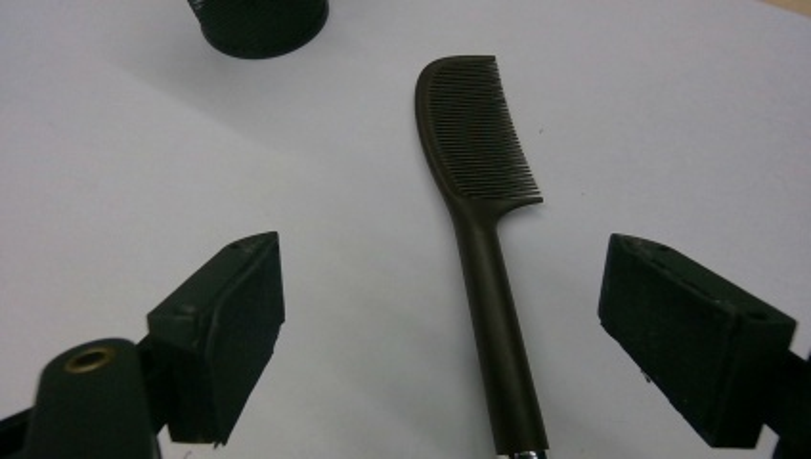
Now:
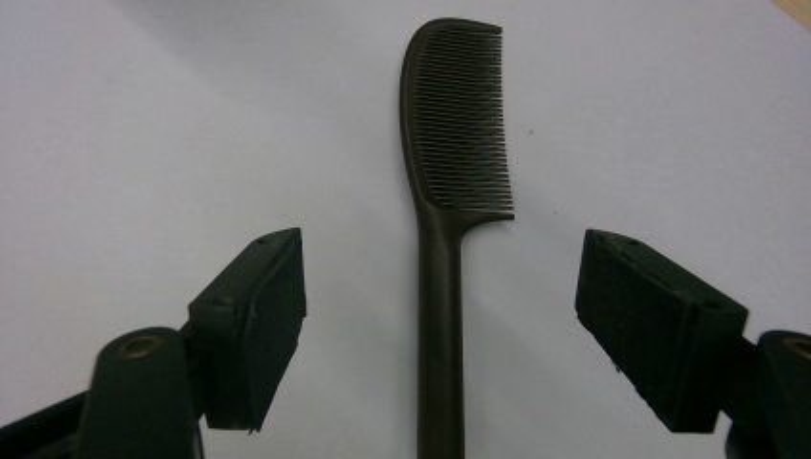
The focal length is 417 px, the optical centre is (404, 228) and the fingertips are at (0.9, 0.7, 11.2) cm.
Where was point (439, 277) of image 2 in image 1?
[481, 258]
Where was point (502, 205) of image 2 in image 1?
[528, 191]
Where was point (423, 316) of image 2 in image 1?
[472, 299]
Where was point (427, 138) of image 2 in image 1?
[446, 145]
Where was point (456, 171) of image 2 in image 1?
[478, 168]
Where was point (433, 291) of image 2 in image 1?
[478, 277]
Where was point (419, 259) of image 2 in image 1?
[459, 249]
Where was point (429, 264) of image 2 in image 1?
[469, 251]
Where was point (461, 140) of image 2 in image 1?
[479, 144]
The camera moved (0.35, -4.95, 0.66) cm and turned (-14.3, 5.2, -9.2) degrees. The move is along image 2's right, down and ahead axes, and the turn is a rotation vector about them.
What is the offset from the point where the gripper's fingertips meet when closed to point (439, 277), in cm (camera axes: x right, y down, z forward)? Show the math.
In image 1: (481, 258)
Lens distortion: small
Without the rotation = (481, 258) rotated by (14.3, -5.2, 9.2) degrees = (446, 163)
Disparity in y = 163 − 277 = -114 px
Pixels from centre = 163 − 228 = -65 px
Depth = (focal length × move down − pixels from centre × move ahead) / disparity = (417 × (-4.95) − (-65) × 0.66) / (-114) = (-2064.15 − (-42.9)) / (-114) = -2021.25 / (-114) = 17.7 cm
Right of the camera = (x − centre x) × depth / focal length = (439 − 404) × 17.7 / 417 = 1.5 cm
Down from the camera = (y − centre y) × depth / focal length = (277 − 228) × 17.7 / 417 = 2.1 cm
From the fingertips = (right, down, depth) − fingertips = (1.5, 2.1, 17.7) − (0.9, 0.7, 11.2) = (0.6, 1.4, 6.5) cm
Would the fingertips close on that exact spot? no
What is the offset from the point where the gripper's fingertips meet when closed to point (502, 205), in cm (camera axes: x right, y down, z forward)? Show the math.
In image 1: (528, 191)
Lens distortion: small
Without the rotation = (528, 191) rotated by (14.3, -5.2, 9.2) degrees = (506, 102)
Disparity in y = 102 − 205 = -103 px
Pixels from centre = 102 − 228 = -126 px
Depth = (focal length × move down − pixels from centre × move ahead) / disparity = (417 × (-4.95) − (-126) × 0.66) / (-103) = (-2064.15 − (-83.16)) / (-103) = -1980.99 / (-103) = 19.2 cm
Right of the camera = (x − centre x) × depth / focal length = (502 − 404) × 19.2 / 417 = 4.5 cm
Down from the camera = (y − centre y) × depth / focal length = (205 − 228) × 19.2 / 417 = -1.1 cm
From the fingertips = (right, down, depth) − fingertips = (4.5, -1.1, 19.2) − (0.9, 0.7, 11.2) = (3.6, -1.8, 8.0) cm
Would the fingertips close on that exact spot? no
